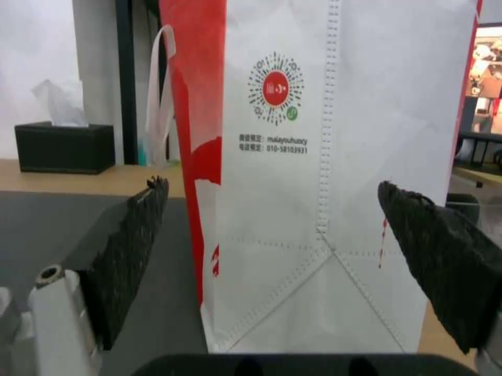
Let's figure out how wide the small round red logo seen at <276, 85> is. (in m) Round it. 0.02 meters
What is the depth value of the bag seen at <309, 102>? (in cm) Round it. 21 centimeters
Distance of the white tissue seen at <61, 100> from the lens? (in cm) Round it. 72 centimeters
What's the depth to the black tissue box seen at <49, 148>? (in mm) 700 millimeters
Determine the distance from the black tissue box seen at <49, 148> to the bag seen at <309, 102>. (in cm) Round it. 79 centimeters
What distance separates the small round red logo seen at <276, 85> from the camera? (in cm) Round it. 21 centimeters
